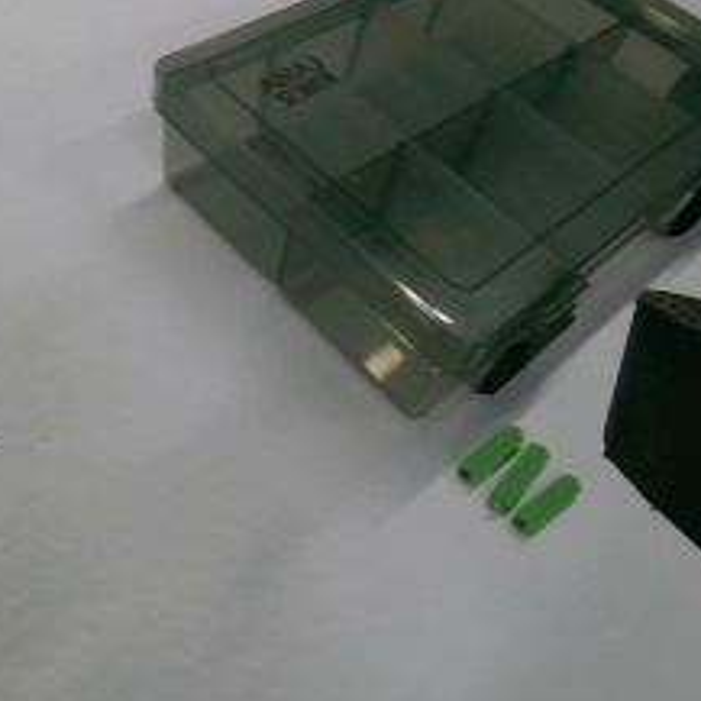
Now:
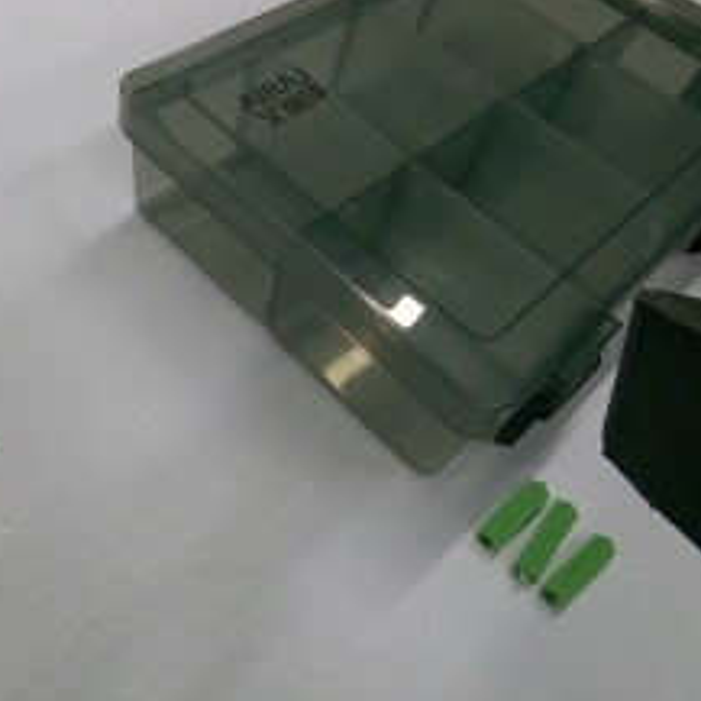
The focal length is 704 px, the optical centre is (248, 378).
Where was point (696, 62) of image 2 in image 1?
[682, 63]
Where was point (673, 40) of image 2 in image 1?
[662, 42]
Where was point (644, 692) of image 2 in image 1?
[600, 608]
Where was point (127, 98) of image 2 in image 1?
[161, 80]
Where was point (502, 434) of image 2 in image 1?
[485, 384]
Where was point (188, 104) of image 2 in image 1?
[215, 87]
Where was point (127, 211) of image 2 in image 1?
[156, 184]
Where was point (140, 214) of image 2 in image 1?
[168, 187]
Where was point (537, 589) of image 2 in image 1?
[510, 517]
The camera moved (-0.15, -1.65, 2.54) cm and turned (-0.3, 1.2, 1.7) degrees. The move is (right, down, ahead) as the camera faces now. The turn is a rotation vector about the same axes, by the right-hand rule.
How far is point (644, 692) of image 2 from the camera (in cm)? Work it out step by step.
In image 1: (600, 608)
Lens distortion: small
Without the rotation = (600, 608) rotated by (0.3, -1.2, -1.7) degrees = (588, 591)
Parallax in y = 591 - 692 = -101 px
Pixels from centre = 591 - 378 = 213 px
Depth = (focal length * move down - pixels from centre * move ahead) / parallax = (704 * (-1.65) - 213 * 2.54) / (-101) = (-1161.6 - 541.02) / (-101) = -1702.62 / (-101) = 16.9 cm
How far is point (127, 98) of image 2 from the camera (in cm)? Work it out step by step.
In image 1: (161, 80)
Lens distortion: small
Without the rotation = (161, 80) rotated by (0.3, -1.2, -1.7) degrees = (137, 78)
Parallax in y = 78 - 98 = -20 px
Pixels from centre = 78 - 378 = -300 px
Depth = (focal length * move down - pixels from centre * move ahead) / parallax = (704 * (-1.65) - (-300) * 2.54) / (-20) = (-1161.6 - (-762)) / (-20) = -399.6 / (-20) = 20.0 cm
